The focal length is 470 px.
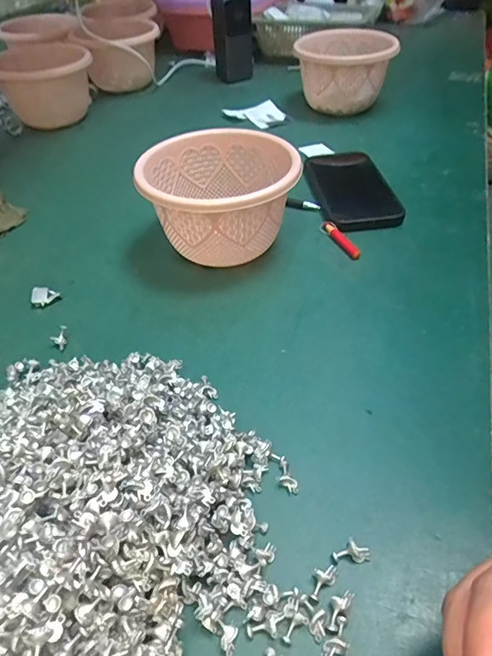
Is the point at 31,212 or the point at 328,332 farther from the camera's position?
the point at 31,212

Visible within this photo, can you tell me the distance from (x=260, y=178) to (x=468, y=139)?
33.0cm

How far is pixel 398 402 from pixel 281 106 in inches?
20.60

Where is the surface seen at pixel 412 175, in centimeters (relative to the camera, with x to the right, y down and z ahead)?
(19.9, -18.2, 55.8)

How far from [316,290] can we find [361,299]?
0.041 metres

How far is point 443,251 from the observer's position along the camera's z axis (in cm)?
45.6

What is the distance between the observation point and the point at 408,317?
15.56 inches

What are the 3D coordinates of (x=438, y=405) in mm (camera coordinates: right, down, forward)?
(135, 55, 329)

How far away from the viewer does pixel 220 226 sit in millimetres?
395

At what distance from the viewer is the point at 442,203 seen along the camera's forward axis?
520 millimetres

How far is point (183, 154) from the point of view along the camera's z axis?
46.2cm

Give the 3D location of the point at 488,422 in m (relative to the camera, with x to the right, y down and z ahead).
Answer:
(0.165, 0.065, 0.318)

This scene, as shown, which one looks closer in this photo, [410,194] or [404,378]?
[404,378]

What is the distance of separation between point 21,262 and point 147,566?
356mm

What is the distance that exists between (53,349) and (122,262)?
12.0 cm

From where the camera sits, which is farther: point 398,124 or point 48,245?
point 398,124

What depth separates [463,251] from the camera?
0.453 m

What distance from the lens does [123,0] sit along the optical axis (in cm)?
86.1

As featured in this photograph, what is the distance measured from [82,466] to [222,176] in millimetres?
344

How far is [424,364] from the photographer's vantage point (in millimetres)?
357

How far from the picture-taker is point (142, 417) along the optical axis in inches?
10.39

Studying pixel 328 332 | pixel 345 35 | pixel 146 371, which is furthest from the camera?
pixel 345 35

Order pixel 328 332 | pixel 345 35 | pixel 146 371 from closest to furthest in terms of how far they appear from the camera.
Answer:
1. pixel 146 371
2. pixel 328 332
3. pixel 345 35
